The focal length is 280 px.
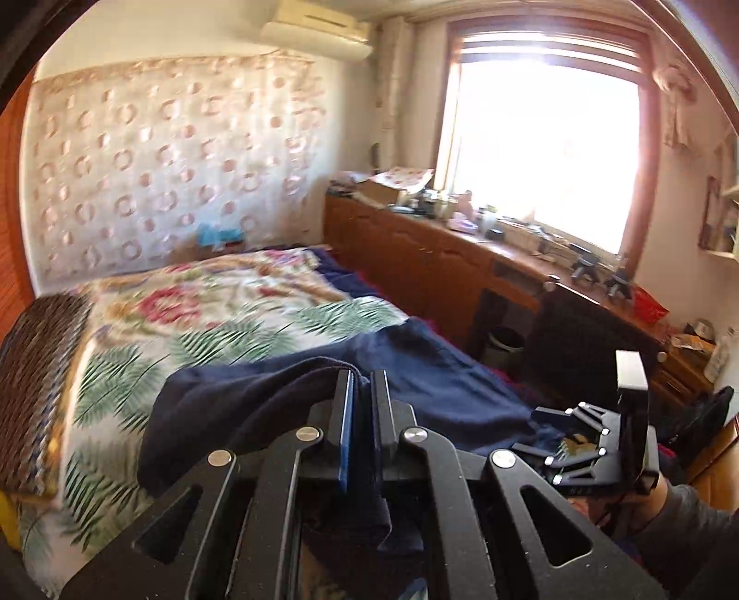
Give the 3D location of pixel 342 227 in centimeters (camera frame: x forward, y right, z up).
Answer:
(203.6, -15.0, 60.9)

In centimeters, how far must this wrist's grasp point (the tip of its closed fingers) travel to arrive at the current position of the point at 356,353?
23.3

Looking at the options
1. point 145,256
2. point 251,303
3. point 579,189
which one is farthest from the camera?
point 145,256

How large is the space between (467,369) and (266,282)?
924mm

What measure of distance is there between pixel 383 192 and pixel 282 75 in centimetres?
116.6

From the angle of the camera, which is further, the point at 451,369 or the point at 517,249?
the point at 517,249

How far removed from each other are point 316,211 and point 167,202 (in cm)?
112.9

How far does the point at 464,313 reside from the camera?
1.439 metres

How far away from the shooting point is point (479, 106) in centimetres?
143.8

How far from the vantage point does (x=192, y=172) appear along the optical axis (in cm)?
145.6

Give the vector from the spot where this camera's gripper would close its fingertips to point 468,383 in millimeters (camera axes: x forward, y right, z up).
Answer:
(210, 133, -57)

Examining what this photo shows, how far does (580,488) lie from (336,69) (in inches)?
98.38

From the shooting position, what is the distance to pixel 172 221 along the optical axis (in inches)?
59.73

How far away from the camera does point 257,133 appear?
1.575 m

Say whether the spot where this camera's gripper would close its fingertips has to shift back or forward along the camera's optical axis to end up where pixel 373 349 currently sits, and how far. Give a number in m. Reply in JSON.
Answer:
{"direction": "forward", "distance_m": 0.247}

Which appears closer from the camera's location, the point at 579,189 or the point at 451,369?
the point at 451,369

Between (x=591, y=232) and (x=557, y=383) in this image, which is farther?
(x=591, y=232)

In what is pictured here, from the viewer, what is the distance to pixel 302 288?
1094 millimetres

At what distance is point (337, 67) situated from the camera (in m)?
1.602

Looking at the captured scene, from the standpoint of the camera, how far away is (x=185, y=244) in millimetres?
1640

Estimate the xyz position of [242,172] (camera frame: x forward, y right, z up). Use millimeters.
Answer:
(1657, -820, 939)

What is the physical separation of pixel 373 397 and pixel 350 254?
6.510ft

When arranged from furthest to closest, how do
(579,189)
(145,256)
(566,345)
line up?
(145,256)
(579,189)
(566,345)

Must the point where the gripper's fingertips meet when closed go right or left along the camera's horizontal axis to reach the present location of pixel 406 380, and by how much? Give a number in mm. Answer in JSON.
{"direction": "right", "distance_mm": 52}

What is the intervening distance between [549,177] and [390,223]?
1032mm

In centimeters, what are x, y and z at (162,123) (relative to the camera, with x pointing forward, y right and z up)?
(116.0, -125.3, 117.0)

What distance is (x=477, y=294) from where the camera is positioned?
1360mm
